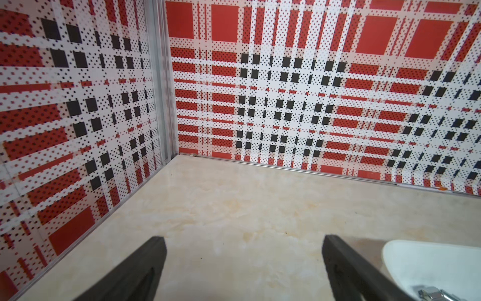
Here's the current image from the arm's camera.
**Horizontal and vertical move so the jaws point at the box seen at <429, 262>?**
right: 9.8 inches and down: 5.5 inches

